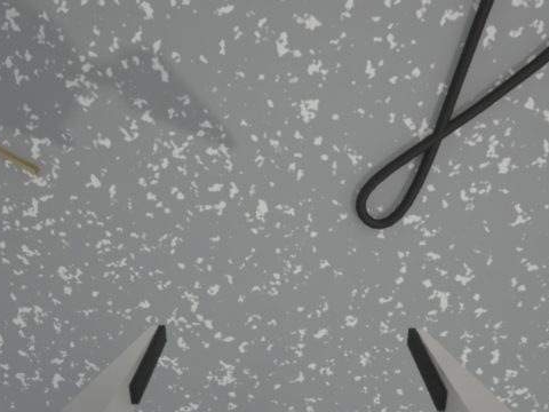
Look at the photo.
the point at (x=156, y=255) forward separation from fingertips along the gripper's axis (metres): 0.113
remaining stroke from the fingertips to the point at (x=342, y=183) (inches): 4.3
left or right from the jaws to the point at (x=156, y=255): left
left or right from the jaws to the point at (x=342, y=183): right
